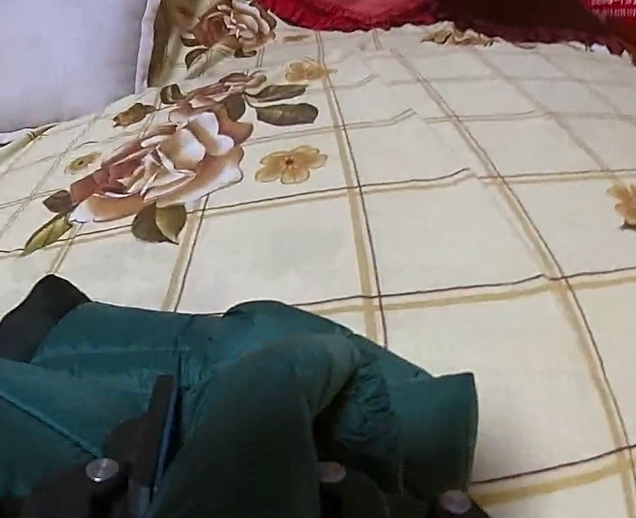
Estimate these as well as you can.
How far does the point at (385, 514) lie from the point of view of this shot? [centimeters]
6.5 cm
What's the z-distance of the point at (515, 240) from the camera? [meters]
0.223 m
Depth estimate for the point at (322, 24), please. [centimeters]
73.0 cm
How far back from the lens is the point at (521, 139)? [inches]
12.0 in
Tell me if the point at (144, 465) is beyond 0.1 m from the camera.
no
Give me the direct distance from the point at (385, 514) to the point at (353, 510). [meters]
0.006 m
